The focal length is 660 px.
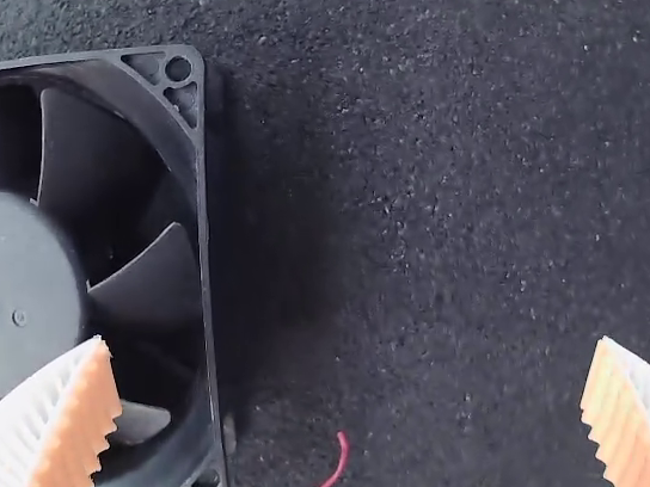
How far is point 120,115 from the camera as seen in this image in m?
0.12

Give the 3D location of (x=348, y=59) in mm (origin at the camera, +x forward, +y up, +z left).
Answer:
(142, 41, -5)

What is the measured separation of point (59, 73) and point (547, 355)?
129 millimetres

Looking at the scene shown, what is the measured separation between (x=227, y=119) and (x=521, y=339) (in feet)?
0.28

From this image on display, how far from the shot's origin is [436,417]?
0.509 feet

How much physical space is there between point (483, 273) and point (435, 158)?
2.9cm

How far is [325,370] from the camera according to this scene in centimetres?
15.2

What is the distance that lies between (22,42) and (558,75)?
0.426 ft

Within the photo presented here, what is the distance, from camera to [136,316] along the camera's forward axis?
4.82 inches

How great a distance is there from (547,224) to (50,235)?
0.363 feet

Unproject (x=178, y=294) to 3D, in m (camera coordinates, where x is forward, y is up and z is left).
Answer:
(0.122, -0.009, 0.028)

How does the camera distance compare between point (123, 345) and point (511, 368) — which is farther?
point (511, 368)

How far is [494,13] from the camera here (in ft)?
0.47

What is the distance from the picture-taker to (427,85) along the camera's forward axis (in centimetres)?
14.4

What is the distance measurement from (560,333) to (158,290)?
0.10m

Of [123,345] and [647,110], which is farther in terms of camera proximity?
[647,110]

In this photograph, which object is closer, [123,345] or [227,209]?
[123,345]

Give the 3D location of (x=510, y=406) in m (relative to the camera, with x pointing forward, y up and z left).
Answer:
(0.156, -0.041, -0.047)

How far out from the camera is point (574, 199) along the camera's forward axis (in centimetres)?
15.0

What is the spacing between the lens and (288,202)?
0.14m

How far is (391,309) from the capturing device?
0.493 ft
